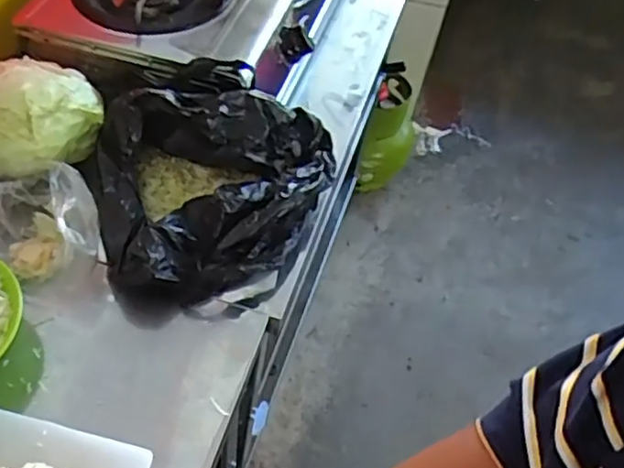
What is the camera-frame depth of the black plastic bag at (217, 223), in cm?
77.2
